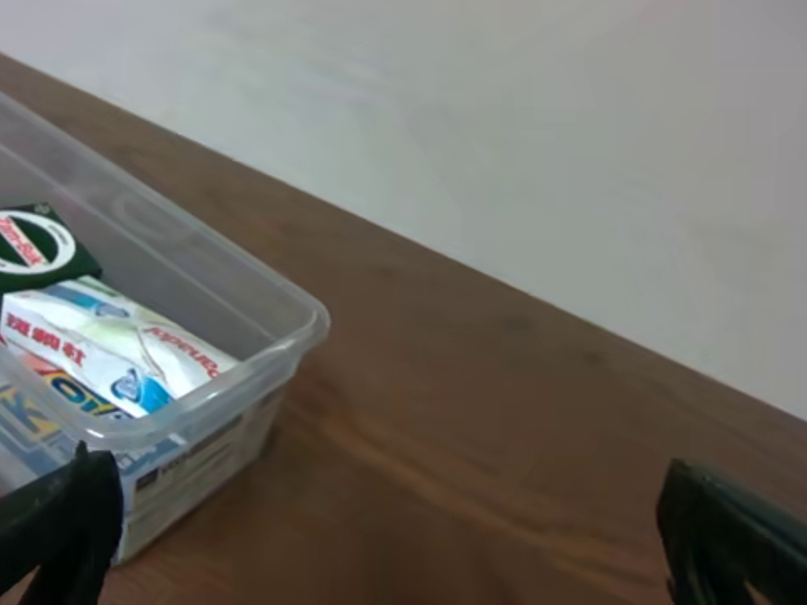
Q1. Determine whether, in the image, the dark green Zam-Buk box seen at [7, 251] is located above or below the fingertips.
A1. Above.

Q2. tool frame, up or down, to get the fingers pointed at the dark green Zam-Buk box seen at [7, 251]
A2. Down.

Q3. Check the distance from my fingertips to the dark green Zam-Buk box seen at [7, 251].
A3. Approx. 293 mm.

